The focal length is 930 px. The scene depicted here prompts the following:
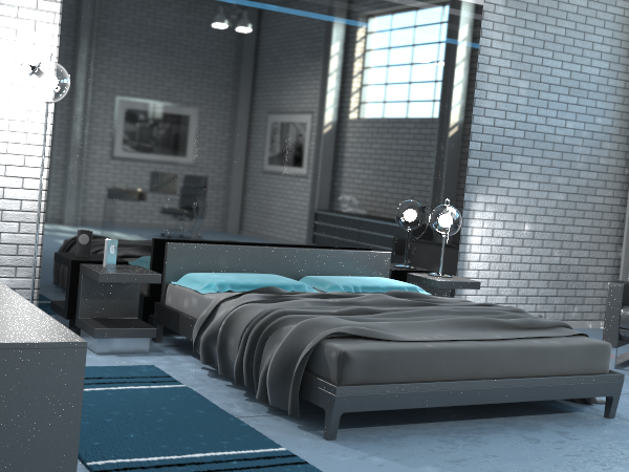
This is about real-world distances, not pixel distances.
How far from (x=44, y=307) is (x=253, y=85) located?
6.83 feet

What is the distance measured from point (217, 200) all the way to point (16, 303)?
3320 mm

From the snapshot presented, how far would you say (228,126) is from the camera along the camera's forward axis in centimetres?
644

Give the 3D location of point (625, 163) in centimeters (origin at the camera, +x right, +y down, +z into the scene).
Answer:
(289, -68, 875)

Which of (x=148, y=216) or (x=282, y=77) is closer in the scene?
(x=148, y=216)

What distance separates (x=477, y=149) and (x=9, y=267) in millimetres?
3934

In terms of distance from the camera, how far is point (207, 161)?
6.39m

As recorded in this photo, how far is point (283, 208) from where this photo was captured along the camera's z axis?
22.1ft

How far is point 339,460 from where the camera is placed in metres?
4.04

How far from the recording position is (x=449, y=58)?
7.37 meters

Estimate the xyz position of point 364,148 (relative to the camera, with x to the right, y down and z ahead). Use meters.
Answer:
(0.38, -0.66, 7.05)

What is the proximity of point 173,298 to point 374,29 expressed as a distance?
257 cm

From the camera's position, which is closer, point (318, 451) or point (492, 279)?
point (318, 451)

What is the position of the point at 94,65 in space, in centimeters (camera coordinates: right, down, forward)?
(-141, -110, 591)

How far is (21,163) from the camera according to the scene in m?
5.88

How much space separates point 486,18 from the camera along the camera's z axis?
772 centimetres

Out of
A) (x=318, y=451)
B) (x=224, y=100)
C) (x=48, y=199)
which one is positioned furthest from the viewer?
(x=224, y=100)

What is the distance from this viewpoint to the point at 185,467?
3.71 meters

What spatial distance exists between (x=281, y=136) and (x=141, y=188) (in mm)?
1122

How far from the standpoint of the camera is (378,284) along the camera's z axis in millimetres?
6484

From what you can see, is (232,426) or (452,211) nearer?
(232,426)

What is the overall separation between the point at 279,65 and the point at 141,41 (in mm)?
1048

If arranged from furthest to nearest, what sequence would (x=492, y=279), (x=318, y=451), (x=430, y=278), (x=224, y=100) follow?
(x=492, y=279) → (x=430, y=278) → (x=224, y=100) → (x=318, y=451)
